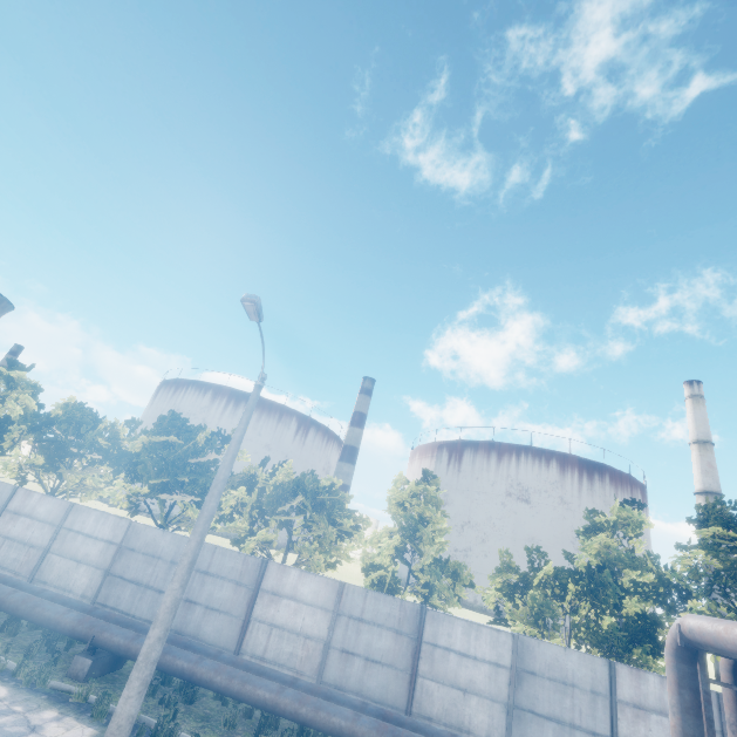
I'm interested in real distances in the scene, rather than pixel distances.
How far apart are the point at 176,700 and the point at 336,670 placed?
470 centimetres

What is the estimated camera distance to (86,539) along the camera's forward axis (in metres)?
14.7

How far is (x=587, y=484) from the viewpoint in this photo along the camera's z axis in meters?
71.4

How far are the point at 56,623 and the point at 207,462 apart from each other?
7480 millimetres

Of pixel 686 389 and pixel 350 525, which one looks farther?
pixel 686 389

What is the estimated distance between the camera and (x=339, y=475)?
73.7 m

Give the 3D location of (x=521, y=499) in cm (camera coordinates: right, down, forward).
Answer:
(2899, 2513, 7068)

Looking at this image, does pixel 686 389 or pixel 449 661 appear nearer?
pixel 449 661

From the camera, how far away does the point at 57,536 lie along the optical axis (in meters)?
14.9

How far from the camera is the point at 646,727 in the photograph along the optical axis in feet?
35.4

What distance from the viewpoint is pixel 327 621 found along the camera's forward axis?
12.7m

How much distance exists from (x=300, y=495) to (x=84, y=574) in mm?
8379

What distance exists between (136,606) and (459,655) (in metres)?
11.3

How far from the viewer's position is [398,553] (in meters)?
15.3

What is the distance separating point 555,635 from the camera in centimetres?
1587

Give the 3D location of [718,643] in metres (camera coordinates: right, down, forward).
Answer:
(6.30, 4.99, 6.73)

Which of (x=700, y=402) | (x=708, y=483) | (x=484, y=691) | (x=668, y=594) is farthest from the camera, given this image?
(x=700, y=402)

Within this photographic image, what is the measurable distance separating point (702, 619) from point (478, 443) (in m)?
74.9

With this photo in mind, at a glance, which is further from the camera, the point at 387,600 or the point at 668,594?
the point at 668,594

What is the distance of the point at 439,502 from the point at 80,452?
19.0m

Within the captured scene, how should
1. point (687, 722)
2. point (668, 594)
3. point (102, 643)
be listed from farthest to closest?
point (668, 594)
point (102, 643)
point (687, 722)

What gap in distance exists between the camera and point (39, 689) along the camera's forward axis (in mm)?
9270

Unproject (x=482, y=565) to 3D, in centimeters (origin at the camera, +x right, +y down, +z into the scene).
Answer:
(2056, 3592, 6769)
